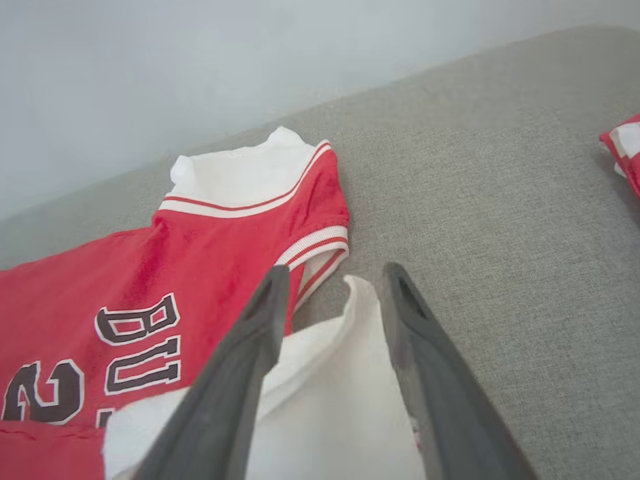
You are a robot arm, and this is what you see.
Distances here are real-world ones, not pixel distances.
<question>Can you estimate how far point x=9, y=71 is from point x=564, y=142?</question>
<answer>That's roughly 648 millimetres.</answer>
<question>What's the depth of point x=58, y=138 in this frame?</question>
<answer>I'd estimate 537 millimetres.</answer>
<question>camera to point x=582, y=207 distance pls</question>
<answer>I'd say 181 millimetres.</answer>
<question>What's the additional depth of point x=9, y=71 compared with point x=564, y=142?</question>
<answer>Point x=9, y=71 sits 244 millimetres further back.</answer>
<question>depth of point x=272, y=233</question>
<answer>231 millimetres.</answer>
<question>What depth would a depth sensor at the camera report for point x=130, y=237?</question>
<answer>I'd say 293 millimetres.</answer>
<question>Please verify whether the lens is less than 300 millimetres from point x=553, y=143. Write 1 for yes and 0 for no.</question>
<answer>1</answer>
